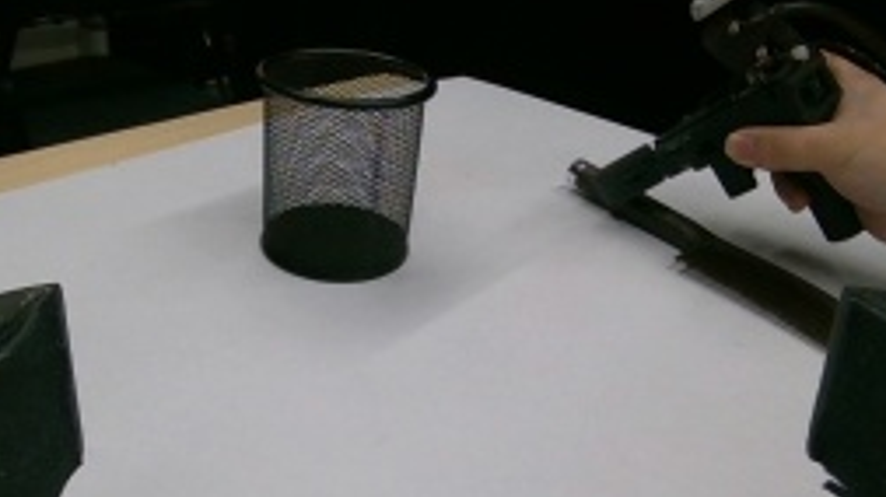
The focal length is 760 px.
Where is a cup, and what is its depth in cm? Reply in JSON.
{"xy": [362, 215], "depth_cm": 38.4}
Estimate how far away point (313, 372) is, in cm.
33.7
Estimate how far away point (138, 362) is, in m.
0.33
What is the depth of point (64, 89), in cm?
124.3
